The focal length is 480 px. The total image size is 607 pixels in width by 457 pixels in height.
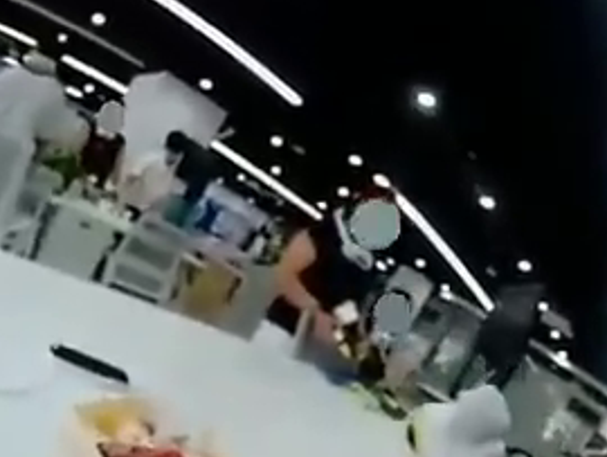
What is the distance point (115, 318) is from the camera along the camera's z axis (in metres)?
0.875

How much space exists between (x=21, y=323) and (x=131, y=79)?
5.538m

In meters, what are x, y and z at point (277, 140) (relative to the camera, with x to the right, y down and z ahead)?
(-0.273, -1.043, 5.600)

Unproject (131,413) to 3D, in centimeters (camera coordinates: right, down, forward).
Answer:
(-18.8, 19.9, 47.0)

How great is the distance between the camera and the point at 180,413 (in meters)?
0.609

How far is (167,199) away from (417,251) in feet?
9.229

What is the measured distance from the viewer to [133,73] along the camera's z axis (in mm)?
5453

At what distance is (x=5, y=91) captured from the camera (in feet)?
6.025

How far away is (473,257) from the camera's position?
5408mm

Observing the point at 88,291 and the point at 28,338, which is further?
the point at 88,291

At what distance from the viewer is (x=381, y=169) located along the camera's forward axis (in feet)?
17.743

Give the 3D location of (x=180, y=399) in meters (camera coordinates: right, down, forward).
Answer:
(-0.180, 0.250, 0.654)

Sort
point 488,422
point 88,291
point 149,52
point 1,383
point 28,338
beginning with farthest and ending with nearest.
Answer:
point 149,52
point 88,291
point 28,338
point 1,383
point 488,422

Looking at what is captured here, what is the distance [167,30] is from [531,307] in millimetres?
4551

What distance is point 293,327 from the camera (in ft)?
5.636

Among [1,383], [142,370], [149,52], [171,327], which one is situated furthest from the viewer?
[149,52]

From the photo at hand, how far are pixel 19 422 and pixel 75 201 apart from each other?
2759 millimetres

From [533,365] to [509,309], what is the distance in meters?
3.708

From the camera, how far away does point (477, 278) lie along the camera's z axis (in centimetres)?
540.5

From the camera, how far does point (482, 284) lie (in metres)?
5.481

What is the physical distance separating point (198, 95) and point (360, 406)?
16.375 feet

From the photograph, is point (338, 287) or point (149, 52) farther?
point (149, 52)
